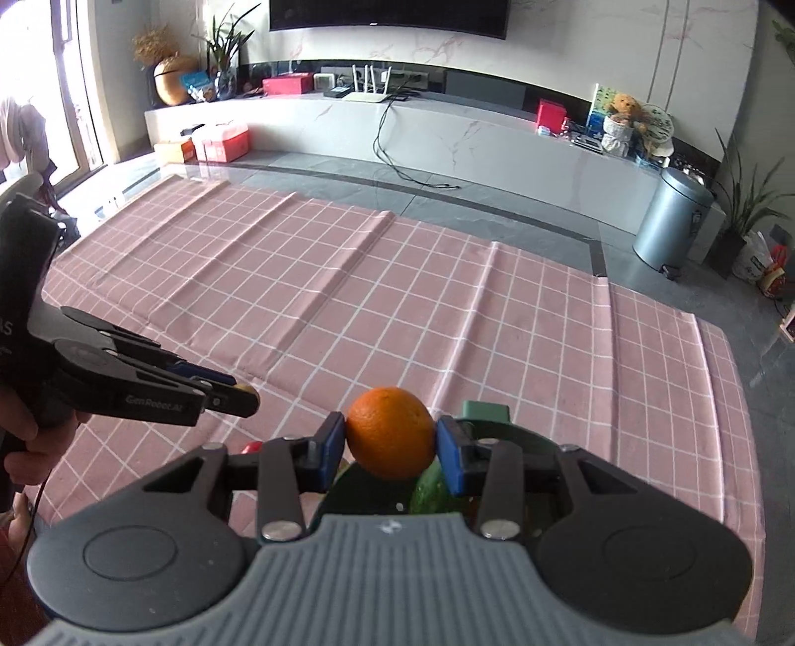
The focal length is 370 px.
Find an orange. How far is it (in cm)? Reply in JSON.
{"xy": [390, 434], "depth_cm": 13.0}
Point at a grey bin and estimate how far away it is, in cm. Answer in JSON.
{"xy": [680, 205], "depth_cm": 101.4}
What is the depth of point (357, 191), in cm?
147.9
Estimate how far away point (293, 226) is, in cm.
52.3
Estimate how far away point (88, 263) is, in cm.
46.1
